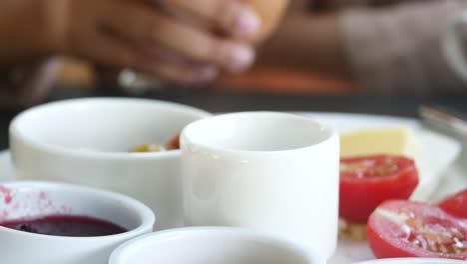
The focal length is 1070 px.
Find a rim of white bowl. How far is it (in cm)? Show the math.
Pixel: (97, 153)
Endpoints: (9, 131), (211, 115)
Apparent size = √((211 - 9)² + (131 - 115)²) = 203 px
Actual size ≈ 9.0 cm
Distance from the camera = focal length × actual size / apparent size = 1070 × 9.0 / 203 = 47.4 cm
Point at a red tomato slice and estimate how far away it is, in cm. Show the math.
Pixel: (373, 184)
Endpoints: (339, 200), (414, 164)
Apparent size = √((414 - 339)² + (200 - 164)²) = 83 px
Actual size ≈ 3.7 cm
Distance from the camera = focal length × actual size / apparent size = 1070 × 3.7 / 83 = 47.7 cm
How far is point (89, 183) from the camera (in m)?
0.46
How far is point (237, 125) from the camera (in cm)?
46.2
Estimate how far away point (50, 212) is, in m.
0.44
